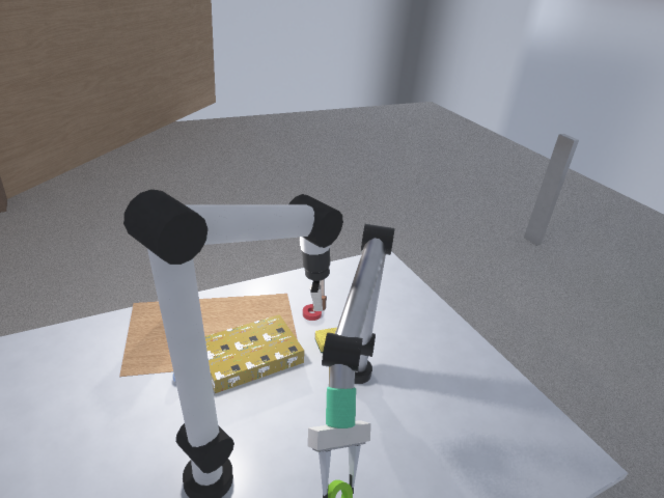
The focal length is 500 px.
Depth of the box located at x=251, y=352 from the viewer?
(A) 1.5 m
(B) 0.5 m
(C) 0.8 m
A
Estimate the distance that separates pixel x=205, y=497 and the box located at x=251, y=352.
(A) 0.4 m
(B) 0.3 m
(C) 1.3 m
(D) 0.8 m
A
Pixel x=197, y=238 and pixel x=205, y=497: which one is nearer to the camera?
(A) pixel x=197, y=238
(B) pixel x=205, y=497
A
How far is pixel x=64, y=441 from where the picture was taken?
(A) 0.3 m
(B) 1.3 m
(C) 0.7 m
B
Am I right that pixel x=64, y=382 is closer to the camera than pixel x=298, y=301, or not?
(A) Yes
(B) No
A
